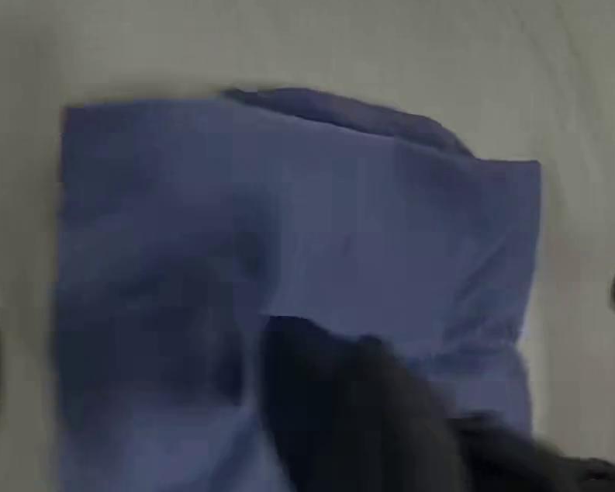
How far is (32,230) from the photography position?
0.142 metres

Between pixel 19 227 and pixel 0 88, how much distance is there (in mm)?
59

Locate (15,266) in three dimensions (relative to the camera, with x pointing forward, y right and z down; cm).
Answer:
(13.7, -10.4, 1.2)

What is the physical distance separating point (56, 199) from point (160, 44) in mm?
86

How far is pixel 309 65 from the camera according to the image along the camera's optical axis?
0.224 metres

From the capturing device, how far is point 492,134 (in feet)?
1.034

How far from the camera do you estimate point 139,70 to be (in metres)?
0.169

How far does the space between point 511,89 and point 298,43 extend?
220 millimetres

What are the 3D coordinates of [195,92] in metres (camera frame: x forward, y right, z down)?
(0.182, -0.048, -0.067)

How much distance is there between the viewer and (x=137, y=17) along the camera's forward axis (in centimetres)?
17.0

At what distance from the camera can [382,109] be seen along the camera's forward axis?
237 millimetres

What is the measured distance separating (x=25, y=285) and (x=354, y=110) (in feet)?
0.574

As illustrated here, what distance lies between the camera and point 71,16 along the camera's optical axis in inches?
6.03

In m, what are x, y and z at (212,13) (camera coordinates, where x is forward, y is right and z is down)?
(0.194, -0.042, -0.114)

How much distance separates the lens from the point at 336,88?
0.232 m

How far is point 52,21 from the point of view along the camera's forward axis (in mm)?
148
